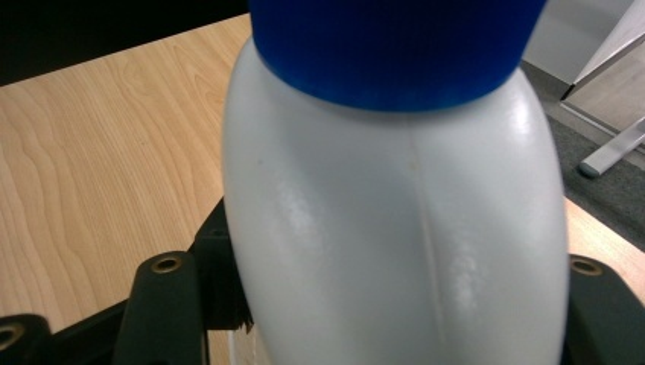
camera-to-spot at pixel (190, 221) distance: 27.8 centimeters
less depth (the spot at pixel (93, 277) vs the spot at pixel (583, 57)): the spot at pixel (93, 277)
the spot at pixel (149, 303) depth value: 6.1 centimeters
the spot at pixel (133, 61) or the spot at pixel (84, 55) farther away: the spot at pixel (84, 55)
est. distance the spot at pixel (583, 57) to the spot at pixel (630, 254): 133.0 centimeters
